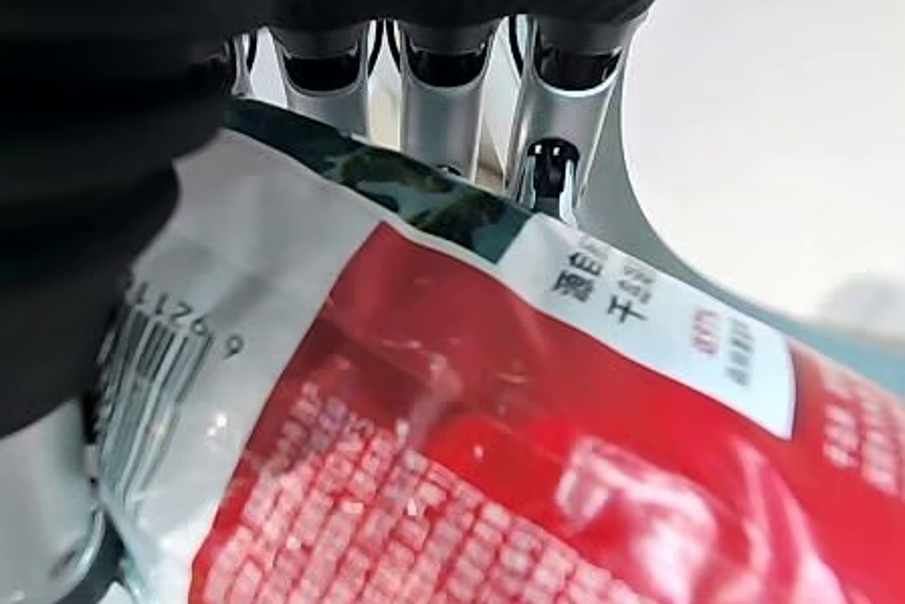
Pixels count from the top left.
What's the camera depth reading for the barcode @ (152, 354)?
The camera is 3.0 inches from the barcode @ (152, 354).

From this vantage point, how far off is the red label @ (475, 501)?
Depth: 2.7 inches.

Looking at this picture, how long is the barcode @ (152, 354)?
Estimated 0.9 inches.

